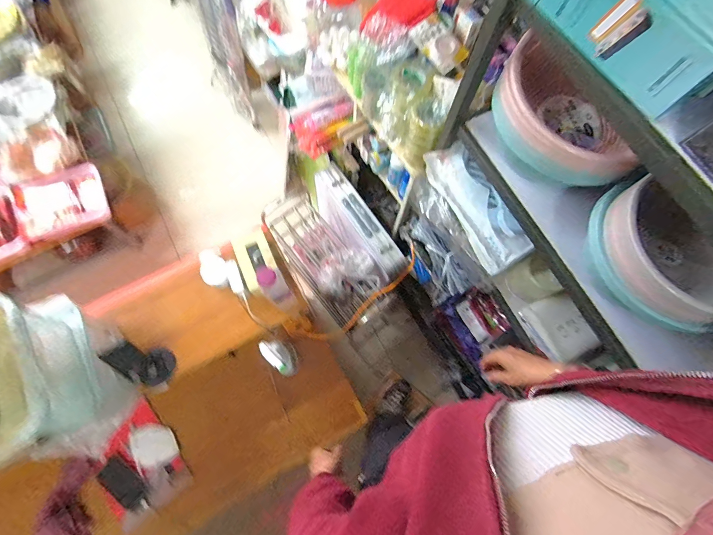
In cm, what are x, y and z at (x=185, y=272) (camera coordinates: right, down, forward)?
(-44.8, 1.3, 88.2)

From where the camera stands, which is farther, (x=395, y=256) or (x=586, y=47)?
(x=395, y=256)

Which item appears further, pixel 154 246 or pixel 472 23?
pixel 154 246

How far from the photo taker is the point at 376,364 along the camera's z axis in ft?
5.424

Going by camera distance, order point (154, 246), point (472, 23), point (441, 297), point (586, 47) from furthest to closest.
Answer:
point (154, 246) > point (441, 297) > point (472, 23) > point (586, 47)

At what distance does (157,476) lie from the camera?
96.1 centimetres

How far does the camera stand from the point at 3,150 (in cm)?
158.4

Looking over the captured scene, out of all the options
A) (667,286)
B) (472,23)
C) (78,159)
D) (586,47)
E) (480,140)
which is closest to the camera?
(586,47)

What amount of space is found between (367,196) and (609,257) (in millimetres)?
1086

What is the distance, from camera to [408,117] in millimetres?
951

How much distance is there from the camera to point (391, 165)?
1.276 m

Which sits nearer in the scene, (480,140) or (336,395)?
(480,140)

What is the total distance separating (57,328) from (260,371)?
1.669 feet

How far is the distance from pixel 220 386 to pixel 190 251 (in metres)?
1.460

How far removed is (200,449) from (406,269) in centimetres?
94.0

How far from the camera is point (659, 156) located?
46.0 cm

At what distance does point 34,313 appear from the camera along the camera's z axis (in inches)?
26.03

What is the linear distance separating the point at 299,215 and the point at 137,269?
1.131m

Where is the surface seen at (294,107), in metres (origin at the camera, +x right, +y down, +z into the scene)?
(-0.255, -0.659, 1.389)

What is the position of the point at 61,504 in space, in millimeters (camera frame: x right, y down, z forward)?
(-797, 640, 910)

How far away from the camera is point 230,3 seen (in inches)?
66.67

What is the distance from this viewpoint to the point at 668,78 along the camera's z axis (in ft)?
1.398

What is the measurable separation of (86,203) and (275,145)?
1210 mm
